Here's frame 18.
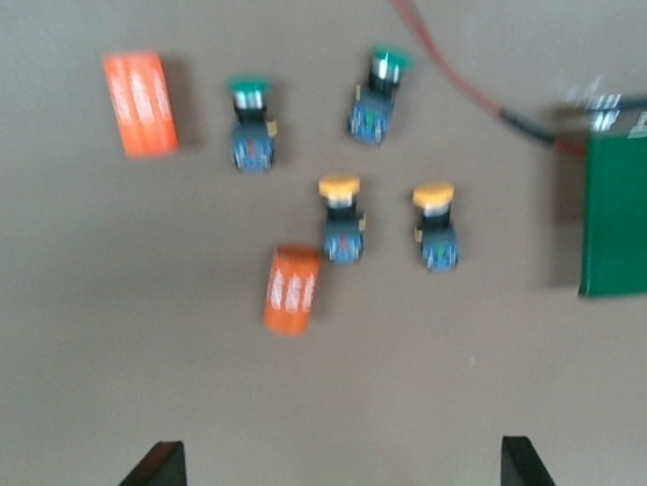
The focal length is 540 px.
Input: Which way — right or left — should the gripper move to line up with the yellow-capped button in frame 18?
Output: Right.
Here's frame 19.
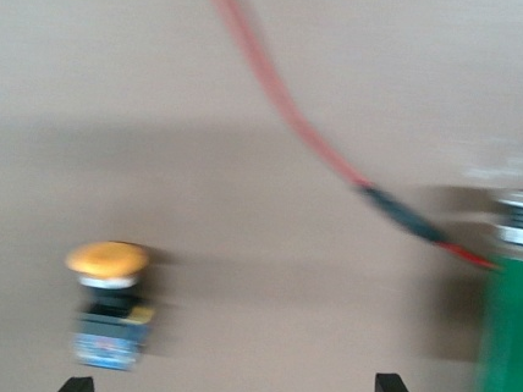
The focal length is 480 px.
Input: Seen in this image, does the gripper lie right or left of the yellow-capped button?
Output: Right.
